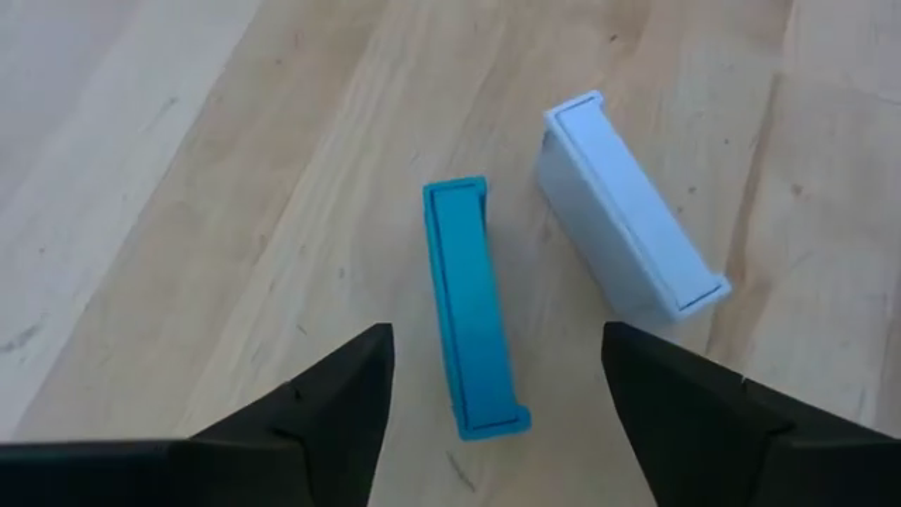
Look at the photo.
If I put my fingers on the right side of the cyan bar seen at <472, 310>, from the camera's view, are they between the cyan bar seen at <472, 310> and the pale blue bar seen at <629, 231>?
yes
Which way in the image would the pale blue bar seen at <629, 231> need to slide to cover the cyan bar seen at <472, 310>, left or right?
left
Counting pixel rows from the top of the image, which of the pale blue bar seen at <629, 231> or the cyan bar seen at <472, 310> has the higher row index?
the cyan bar
